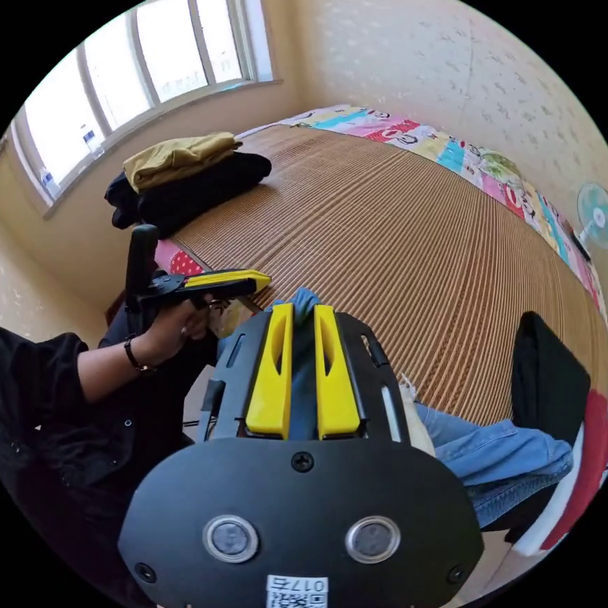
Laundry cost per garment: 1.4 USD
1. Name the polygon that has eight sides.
An octagon
2. Range to the black garment at pixel column 198, row 187?
37.1 cm.
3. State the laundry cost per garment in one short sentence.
The laundry cost is 1.4 USD per garment.
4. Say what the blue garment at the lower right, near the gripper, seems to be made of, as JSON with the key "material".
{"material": "denim"}
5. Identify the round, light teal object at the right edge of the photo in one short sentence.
It is an electric fan.
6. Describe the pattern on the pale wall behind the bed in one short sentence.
The wall has a faint, scattered motif in a slightly darker tone.
